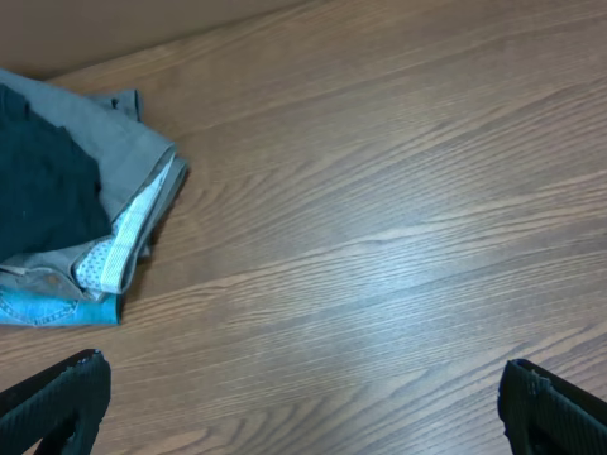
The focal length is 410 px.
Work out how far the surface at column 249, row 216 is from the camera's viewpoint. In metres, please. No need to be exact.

0.53 m.

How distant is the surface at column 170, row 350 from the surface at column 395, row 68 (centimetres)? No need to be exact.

47 cm.

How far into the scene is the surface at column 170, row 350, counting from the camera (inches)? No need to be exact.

19 in.

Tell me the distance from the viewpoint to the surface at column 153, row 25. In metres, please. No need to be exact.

0.59 m.

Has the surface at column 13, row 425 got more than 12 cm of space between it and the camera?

No.

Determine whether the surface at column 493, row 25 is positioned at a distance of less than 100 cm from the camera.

Yes.

